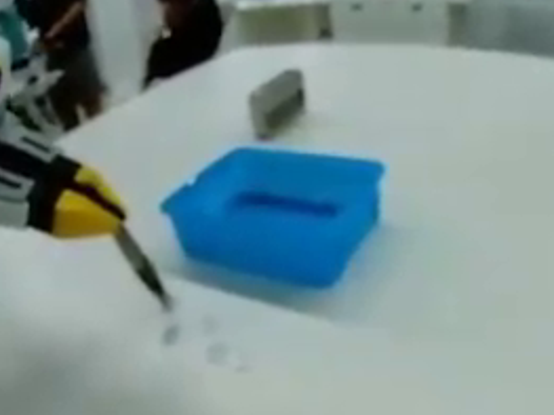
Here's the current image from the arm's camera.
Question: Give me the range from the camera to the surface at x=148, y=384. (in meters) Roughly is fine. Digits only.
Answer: 0.29

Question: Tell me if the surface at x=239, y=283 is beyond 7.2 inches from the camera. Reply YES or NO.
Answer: YES.

